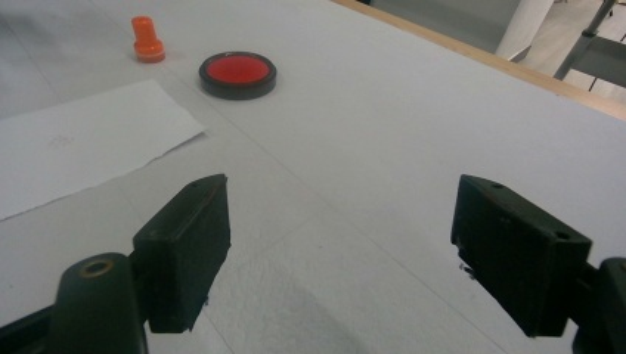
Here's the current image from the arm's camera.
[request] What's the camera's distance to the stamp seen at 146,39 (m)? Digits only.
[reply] 0.297
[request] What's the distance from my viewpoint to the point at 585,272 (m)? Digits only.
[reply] 0.065
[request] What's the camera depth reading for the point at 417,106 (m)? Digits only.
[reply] 0.292
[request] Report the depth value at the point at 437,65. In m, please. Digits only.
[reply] 0.357
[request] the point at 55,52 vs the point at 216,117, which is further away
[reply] point at 55,52
